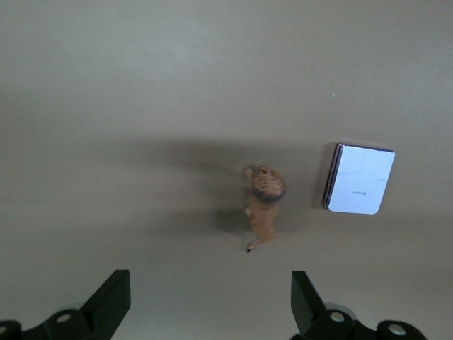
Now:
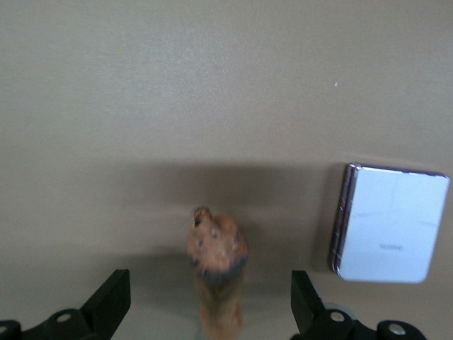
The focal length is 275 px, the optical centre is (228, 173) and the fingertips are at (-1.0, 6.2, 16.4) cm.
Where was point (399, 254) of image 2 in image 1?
[363, 197]
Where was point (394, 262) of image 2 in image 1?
[360, 201]
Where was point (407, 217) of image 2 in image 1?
[369, 176]
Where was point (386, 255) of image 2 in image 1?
[356, 197]
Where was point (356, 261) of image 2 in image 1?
[338, 200]
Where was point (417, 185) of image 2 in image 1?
[376, 157]
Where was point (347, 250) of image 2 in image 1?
[334, 194]
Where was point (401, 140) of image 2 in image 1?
[370, 130]
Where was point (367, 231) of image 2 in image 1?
[346, 183]
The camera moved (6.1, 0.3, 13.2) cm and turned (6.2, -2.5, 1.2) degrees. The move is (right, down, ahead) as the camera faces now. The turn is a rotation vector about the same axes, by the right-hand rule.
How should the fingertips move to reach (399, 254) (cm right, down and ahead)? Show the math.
In image 1: (363, 197)
Lens distortion: small
Corrected for the turn = (363, 197) rotated by (-6.2, 2.5, -1.2) degrees = (381, 225)
Parallax in y = 225 - 254 = -29 px
Pixels from centre = 225 - 173 = 52 px
Depth = (focal length × move down - pixels from centre × move ahead) / parallax = (275 × 0.3 - 52 × 13.2) / (-29) = (82.5 - 686.4) / (-29) = -603.9 / (-29) = 20.8 cm
Right of the camera ≈ 13.1 cm
Down from the camera ≈ 6.2 cm
Offset = (right, down, depth) - fingertips = (13.1, 6.2, 20.8) - (-1.0, 6.2, 16.4) = (14.1, 0.0, 4.4) cm
If I closed now, would that point be between the fingertips? no
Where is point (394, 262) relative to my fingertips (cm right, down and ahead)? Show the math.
In image 1: (360, 201)
Lens distortion: small, but the point shifts too little to triangulate reliably
Depth by eye ≈ 20.4 cm
Right of the camera = (x - centre x) × depth / focal length = (394 - 228) × 20.4 / 275 = 12.3 cm
Down from the camera = (y - centre y) × depth / focal length = (262 - 173) × 20.4 / 275 = 6.6 cm
Offset = (right, down, depth) - fingertips = (12.3, 6.6, 20.4) - (-1.0, 6.2, 16.4) = (13.3, 0.4, 4.0) cm
If I closed now, would that point be between the fingertips? no
